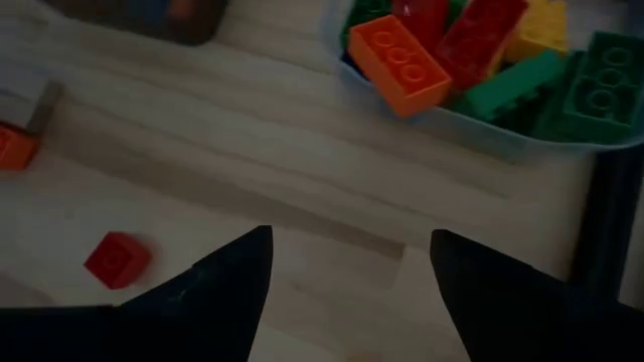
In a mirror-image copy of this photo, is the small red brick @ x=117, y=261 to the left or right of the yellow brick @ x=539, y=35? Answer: right
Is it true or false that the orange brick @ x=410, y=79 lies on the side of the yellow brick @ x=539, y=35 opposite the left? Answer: false
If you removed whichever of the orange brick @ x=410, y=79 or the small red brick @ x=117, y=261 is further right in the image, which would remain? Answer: the small red brick
